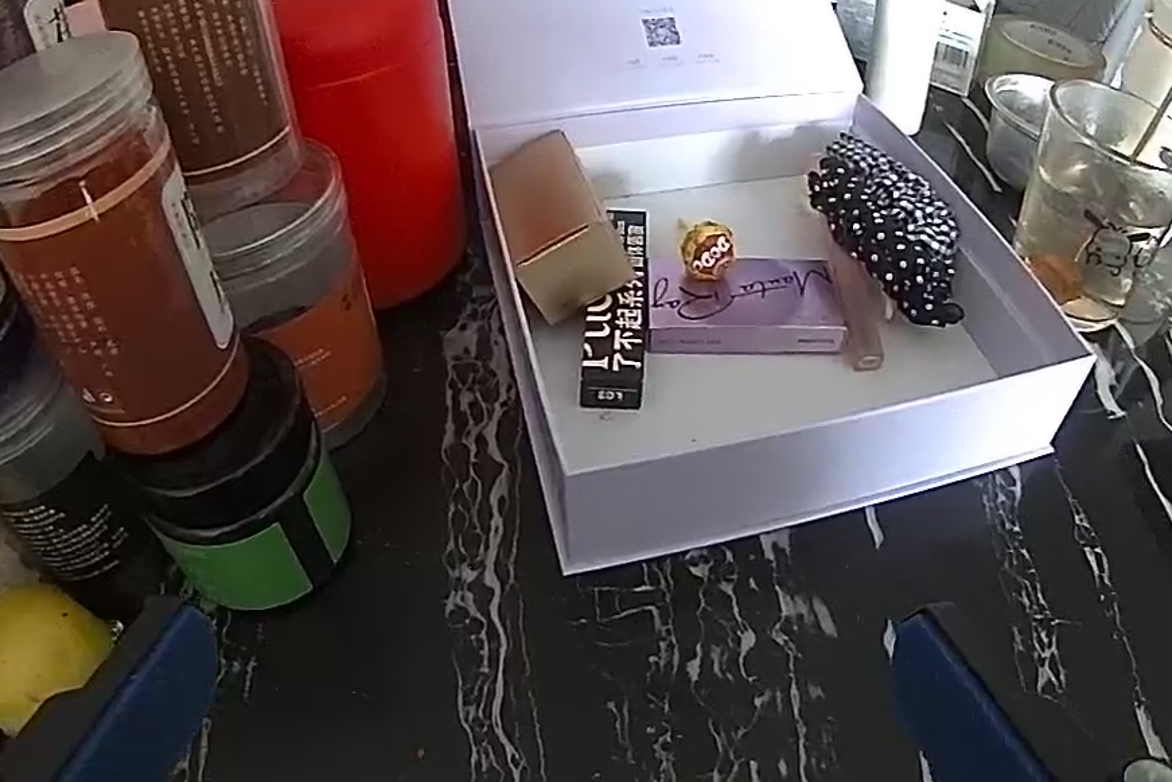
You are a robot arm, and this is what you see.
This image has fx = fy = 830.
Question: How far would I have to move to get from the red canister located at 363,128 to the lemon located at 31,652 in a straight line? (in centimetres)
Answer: 23.7

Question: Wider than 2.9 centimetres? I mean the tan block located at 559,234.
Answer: Yes.

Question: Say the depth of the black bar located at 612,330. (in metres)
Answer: 0.350

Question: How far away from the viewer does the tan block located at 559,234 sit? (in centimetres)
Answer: 34.2

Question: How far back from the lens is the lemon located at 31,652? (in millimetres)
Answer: 223

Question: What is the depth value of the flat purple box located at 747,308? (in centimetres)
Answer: 36.1

